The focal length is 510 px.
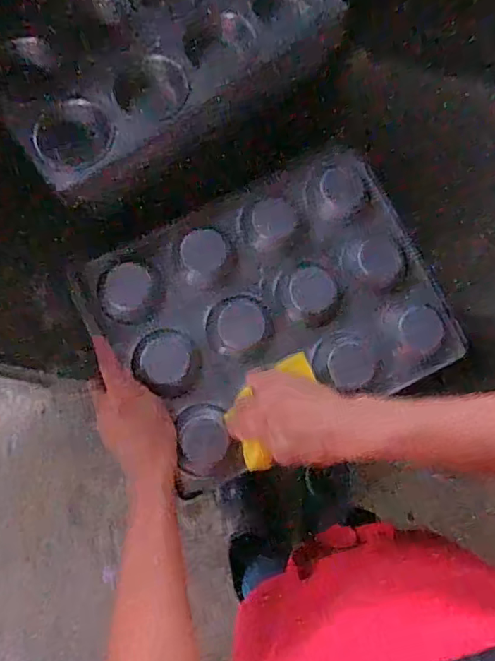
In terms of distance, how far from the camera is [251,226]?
53.8 cm

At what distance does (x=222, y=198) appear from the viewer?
0.533 metres

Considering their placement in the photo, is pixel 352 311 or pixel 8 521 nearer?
pixel 352 311

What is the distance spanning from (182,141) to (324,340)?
247mm

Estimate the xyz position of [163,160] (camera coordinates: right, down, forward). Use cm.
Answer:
(-8.4, -17.0, 51.3)

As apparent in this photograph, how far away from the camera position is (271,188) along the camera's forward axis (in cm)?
54.1

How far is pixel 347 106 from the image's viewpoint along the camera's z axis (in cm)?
53.2

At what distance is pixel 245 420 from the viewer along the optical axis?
442 mm

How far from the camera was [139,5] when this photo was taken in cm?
49.5

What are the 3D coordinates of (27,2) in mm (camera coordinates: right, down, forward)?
(-199, -296, 464)

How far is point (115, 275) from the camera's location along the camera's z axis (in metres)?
0.515

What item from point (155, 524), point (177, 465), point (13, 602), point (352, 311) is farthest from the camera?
point (13, 602)

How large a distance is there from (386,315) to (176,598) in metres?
0.328

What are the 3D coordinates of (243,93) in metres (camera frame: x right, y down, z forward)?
(-0.004, -0.240, 0.520)

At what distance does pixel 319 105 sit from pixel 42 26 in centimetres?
27.3

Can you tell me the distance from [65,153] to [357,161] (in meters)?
0.294

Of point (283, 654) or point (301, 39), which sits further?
point (301, 39)

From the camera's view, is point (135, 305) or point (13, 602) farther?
point (13, 602)

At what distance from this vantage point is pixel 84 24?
0.479m

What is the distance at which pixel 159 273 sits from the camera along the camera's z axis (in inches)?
20.60

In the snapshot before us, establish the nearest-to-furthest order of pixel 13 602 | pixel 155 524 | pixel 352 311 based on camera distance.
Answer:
pixel 155 524
pixel 352 311
pixel 13 602

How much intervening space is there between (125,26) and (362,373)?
40.9 centimetres

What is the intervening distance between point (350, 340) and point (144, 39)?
35.7 cm
